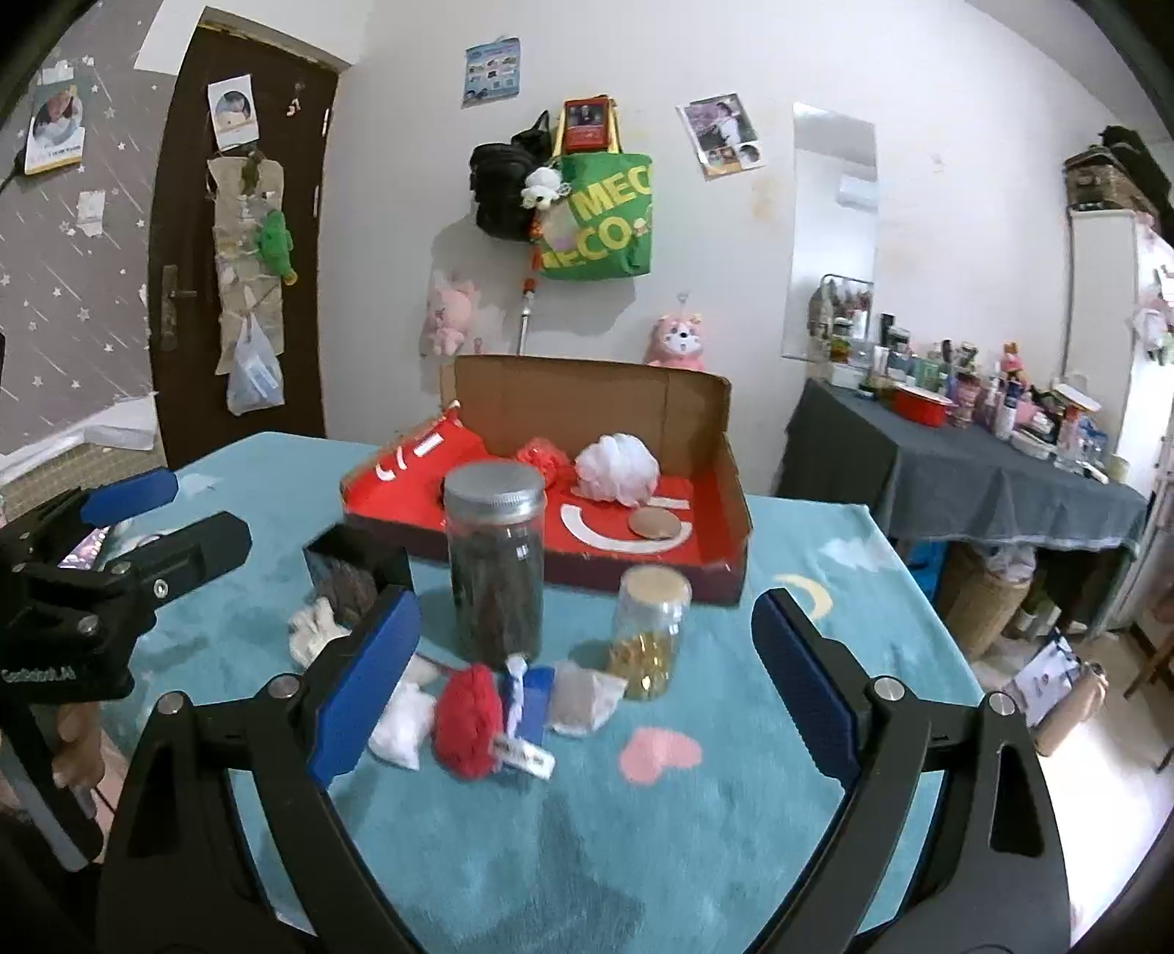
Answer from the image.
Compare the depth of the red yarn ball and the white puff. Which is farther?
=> The white puff, by depth.
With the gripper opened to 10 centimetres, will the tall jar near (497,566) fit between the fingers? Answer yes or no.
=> Yes
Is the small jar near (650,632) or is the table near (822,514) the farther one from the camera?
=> My answer is the table.
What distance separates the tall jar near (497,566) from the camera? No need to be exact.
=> Depth: 24 centimetres.
